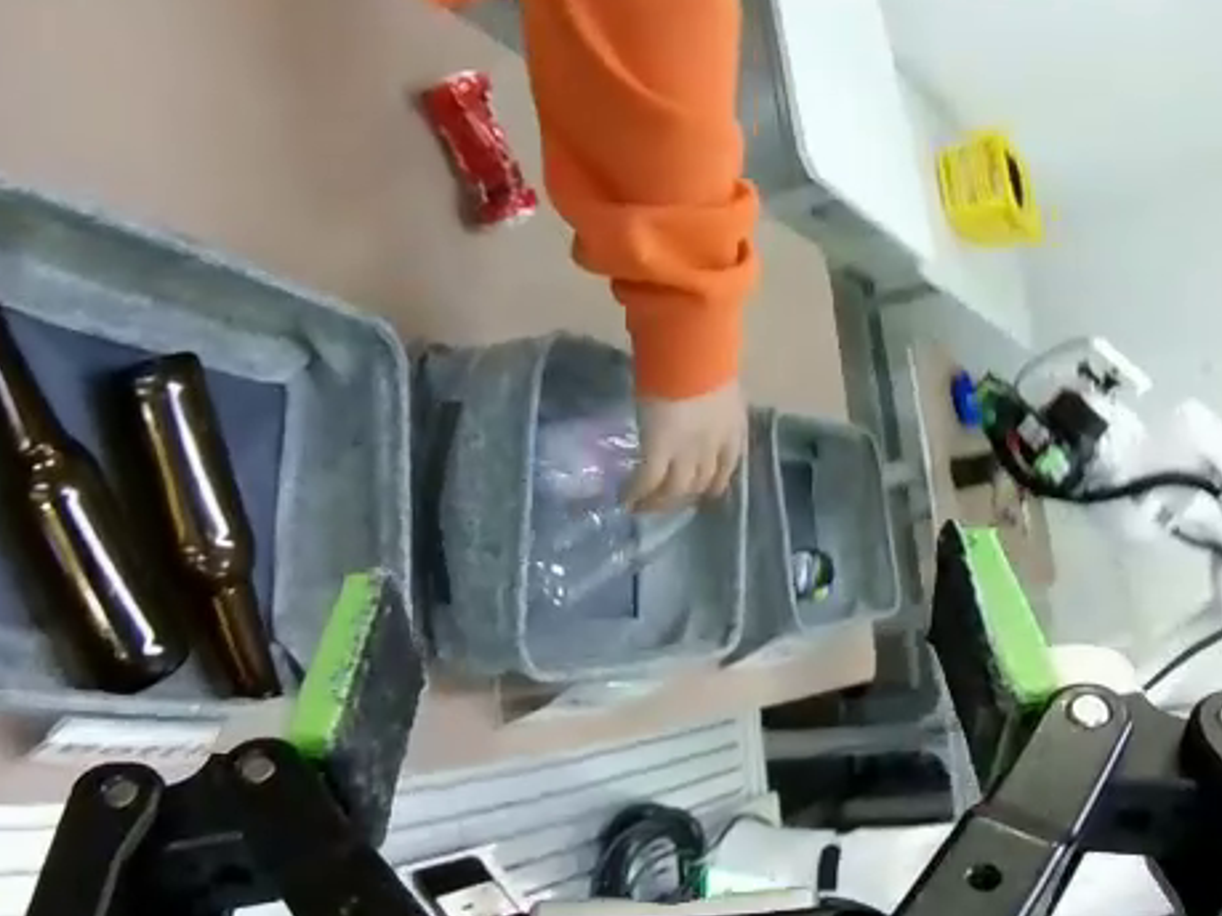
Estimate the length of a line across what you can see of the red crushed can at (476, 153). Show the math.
Actual size ~ 11.9 cm
Opposite edges: (446, 79), (505, 222)
Size in pixels = sqrt((505 - 446)**2 + (222 - 79)**2) = 155 px
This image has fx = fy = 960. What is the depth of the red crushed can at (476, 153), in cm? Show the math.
Distance from the camera = focal length * actual size / size in pixels = 960 * 11.9 / 155 = 73.7 cm
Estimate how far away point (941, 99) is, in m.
2.63
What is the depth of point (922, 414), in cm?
212.3
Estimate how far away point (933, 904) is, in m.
0.07
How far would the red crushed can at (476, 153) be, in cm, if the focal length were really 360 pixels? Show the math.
Distance from the camera = focal length * actual size / size in pixels = 360 * 11.9 / 155 = 27.6 cm
